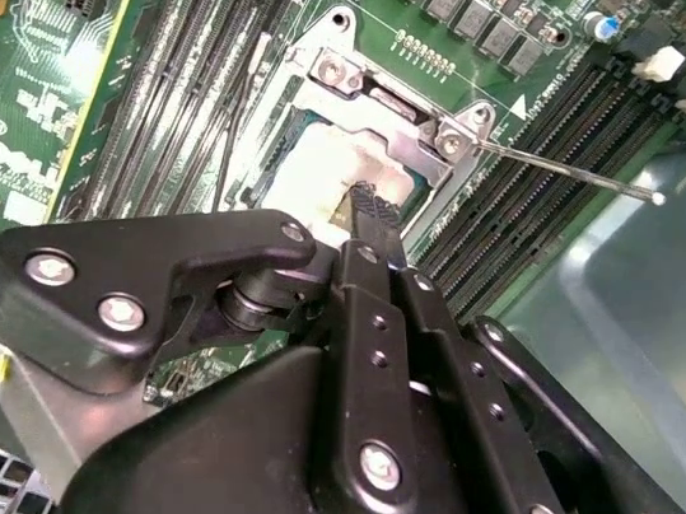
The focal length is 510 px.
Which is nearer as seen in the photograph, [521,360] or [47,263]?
[47,263]

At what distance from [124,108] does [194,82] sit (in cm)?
2.5

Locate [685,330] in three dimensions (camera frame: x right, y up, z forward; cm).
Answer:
(9.9, -2.1, 14.8)

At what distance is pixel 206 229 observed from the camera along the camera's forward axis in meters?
0.097

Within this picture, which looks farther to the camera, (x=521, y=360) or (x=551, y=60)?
(x=551, y=60)

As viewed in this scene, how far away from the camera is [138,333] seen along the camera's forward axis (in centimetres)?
6.7

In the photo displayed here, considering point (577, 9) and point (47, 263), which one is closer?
point (47, 263)

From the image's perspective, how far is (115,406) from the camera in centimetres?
6.8

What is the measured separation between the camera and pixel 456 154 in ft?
0.566

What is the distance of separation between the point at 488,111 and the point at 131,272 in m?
0.134

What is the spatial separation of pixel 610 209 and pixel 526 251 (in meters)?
0.033

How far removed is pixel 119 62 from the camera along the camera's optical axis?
0.446 ft

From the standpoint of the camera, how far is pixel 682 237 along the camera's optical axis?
0.163 m

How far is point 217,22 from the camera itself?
150 mm

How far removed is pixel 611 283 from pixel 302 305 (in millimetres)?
122

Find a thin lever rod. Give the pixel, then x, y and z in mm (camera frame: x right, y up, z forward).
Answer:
[555,166], at (56, 24, 136)

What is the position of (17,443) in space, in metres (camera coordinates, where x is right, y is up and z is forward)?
(-0.049, -0.028, 0.074)

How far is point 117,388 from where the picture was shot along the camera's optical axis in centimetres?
6.8
